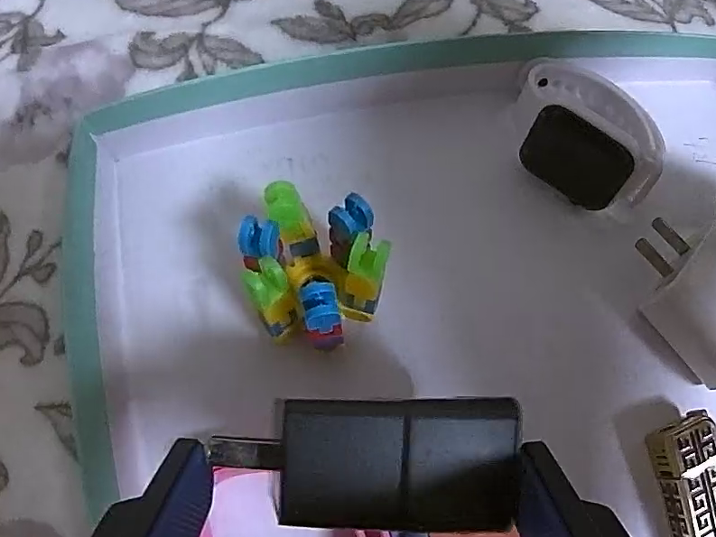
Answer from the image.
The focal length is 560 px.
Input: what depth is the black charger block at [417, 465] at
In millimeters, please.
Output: It's about 103mm away.
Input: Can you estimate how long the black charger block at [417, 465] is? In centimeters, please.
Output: About 4.6cm, I think.
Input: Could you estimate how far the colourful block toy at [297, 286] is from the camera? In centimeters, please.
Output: I'd say 14.0cm.
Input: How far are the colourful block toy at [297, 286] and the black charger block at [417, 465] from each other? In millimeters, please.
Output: It's about 57mm.
